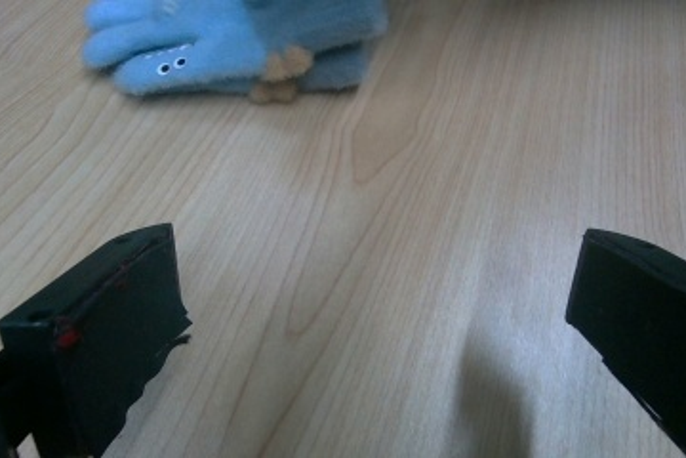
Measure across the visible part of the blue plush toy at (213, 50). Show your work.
Physical size ≈ 11.6 cm
Edge pixels: (84, 50), (363, 50)
Size in pixels = 363 - 84 = 279 px
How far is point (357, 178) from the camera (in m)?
0.148
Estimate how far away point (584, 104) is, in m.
0.166
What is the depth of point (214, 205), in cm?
14.3
